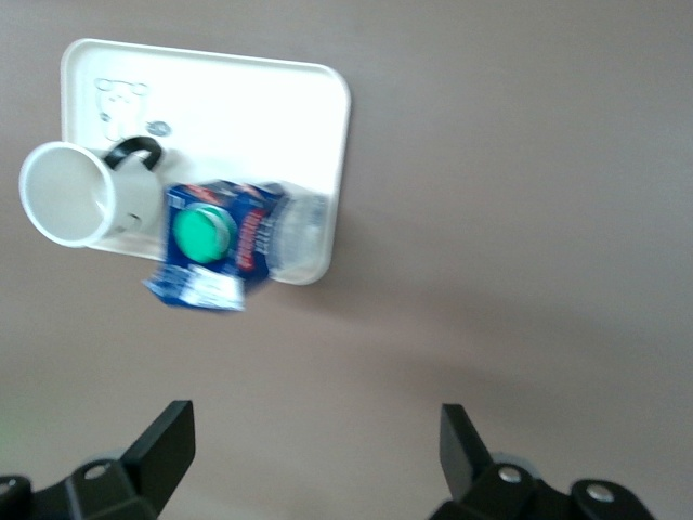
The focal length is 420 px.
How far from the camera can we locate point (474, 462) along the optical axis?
11.4cm

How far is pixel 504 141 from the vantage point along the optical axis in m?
0.400

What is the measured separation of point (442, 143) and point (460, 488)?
345 mm

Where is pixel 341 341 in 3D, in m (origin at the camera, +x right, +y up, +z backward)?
(-0.009, -0.089, -0.466)

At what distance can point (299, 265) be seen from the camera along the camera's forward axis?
0.438 meters

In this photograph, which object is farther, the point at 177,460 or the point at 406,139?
the point at 406,139

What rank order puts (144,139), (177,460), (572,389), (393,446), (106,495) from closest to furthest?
(106,495)
(177,460)
(144,139)
(572,389)
(393,446)

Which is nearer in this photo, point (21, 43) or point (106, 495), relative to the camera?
point (106, 495)

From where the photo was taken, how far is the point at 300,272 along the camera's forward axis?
446mm

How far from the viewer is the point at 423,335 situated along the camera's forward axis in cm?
45.1

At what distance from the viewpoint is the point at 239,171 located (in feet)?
1.444

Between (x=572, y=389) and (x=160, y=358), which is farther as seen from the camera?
(x=160, y=358)

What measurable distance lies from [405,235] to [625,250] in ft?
0.699

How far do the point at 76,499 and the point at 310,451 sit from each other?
439 millimetres

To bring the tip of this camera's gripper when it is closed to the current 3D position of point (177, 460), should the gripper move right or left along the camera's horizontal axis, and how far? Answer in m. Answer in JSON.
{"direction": "left", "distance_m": 0.045}

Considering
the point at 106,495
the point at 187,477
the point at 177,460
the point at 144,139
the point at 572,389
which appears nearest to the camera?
the point at 106,495

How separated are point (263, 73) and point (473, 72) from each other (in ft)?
0.669

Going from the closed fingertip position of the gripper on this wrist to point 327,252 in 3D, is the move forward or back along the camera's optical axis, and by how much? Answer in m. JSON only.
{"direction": "forward", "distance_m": 0.277}

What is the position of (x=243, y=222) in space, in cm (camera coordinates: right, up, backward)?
(-6.5, 2.4, -25.5)

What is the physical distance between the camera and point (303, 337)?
471 mm

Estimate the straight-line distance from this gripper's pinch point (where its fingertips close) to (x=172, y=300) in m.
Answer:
0.141

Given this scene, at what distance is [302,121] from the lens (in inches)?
16.51

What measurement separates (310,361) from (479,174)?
0.887 ft

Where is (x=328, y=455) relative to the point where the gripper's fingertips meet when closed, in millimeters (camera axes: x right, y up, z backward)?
(-14, -172, -334)

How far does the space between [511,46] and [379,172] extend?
0.166 metres

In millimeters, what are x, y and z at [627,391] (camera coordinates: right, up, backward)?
(289, -135, -432)

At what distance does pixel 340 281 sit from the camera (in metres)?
0.452
